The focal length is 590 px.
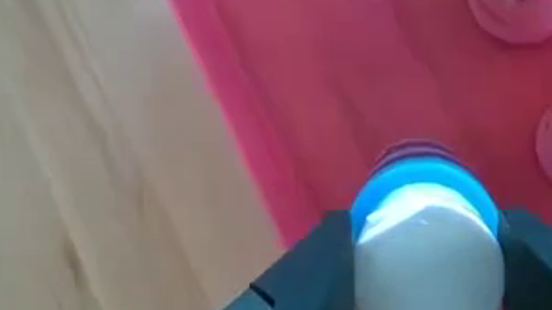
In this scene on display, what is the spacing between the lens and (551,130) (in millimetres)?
230

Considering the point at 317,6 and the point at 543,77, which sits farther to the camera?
the point at 317,6

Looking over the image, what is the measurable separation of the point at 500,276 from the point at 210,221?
193 mm

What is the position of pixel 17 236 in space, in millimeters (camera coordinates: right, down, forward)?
(-114, 36, 290)

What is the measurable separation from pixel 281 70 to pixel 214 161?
0.05 metres

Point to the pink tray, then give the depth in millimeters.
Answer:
(261, 2), 286 millimeters

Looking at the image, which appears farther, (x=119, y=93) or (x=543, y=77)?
(x=119, y=93)

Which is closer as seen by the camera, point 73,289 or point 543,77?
point 543,77

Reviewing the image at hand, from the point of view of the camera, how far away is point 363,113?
0.889 feet

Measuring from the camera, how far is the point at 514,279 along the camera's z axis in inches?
3.41

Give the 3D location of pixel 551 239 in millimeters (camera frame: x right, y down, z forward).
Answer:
(41, 13, 84)

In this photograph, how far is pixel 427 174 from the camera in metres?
0.11

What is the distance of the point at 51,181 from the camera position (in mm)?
291

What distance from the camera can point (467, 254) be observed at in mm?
95

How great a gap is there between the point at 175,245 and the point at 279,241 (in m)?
0.05

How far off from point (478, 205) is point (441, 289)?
1.8 centimetres

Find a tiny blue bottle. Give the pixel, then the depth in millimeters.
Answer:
(423, 239), 97 millimeters

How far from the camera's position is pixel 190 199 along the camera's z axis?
279 millimetres

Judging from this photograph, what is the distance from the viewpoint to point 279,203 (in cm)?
26.1
